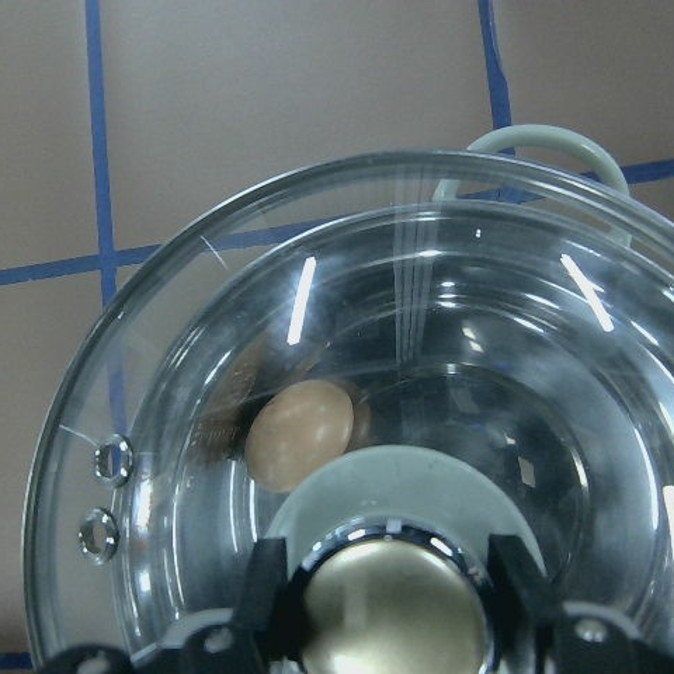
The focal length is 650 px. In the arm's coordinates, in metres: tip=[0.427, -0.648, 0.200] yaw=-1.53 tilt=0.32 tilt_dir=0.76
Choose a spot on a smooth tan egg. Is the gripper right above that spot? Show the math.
Smooth tan egg: at (301, 431)
Going straight down, the gripper lands at: (386, 576)
Offset right in the image ~ -0.051 m
Offset up in the image ~ 0.036 m
Image right, in the arm's axes = (cos(yaw), sin(yaw)) = (cos(-1.53), sin(-1.53)) = (0.041, -0.999)
Image up, in the arm's axes = (-sin(yaw), cos(yaw)) = (0.999, 0.041)
Move = offset right * image right + offset up * image up = -0.051 * (0.041, -0.999) + 0.036 * (0.999, 0.041) = (0.034, 0.052) m
Goal = tip + move = (0.427, -0.648) + (0.034, 0.052) = (0.461, -0.596) m
Length of the move = sqrt(0.034**2 + 0.052**2) = 0.062 m
Lined up (within 0.02 m)? 0.062 >= 0.02, so no
